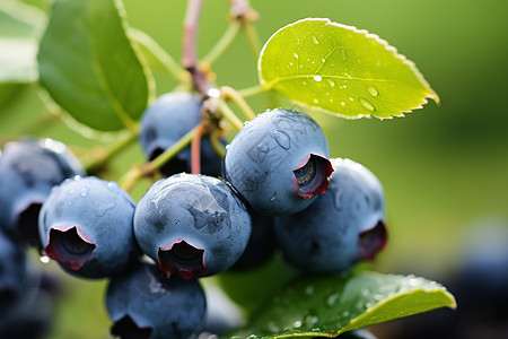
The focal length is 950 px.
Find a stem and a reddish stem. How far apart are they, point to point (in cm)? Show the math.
Stem: at (155, 163), depth: about 13.3 cm
Reddish stem: at (196, 149), depth: about 12.8 cm
Difference in the image plane: about 0.6 cm
Depth difference = 13.3 - 12.8 = 0.5 cm
Total distance = sqrt(difference in the image plane^2 + depth difference^2) = sqrt(0.6^2 + 0.5^2) = 0.8 cm
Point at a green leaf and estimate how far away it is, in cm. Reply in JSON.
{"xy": [341, 70], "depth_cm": 11.7}
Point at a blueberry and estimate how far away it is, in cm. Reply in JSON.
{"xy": [192, 225], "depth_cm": 11.6}
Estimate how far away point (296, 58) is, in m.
0.122
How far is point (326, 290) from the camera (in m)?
0.133
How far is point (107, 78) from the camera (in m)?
0.147
